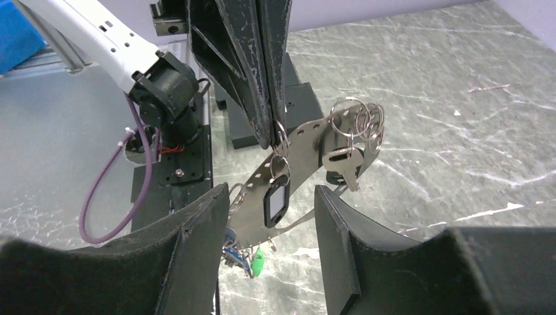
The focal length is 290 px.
How far does the hand have to reach forward to get level with the silver key at (342,160)? Roughly is fine. Write numbers in words.
three centimetres
what sideways move puts the gripper in line with the silver key at (342,160)? Roughly is fine. Write numbers in words.
four centimetres to the right
